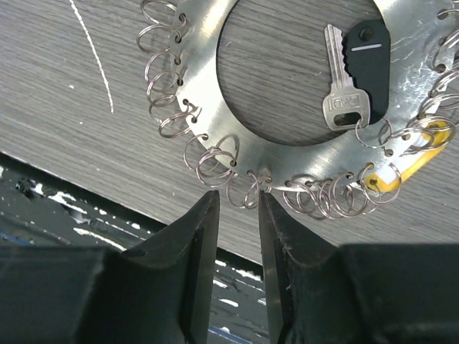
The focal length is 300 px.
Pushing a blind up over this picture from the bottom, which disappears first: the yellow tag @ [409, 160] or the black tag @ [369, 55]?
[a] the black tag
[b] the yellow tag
b
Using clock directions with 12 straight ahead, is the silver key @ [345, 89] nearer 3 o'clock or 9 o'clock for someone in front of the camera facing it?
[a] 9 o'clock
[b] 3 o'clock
a
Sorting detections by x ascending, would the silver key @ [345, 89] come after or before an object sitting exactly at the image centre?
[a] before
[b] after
b
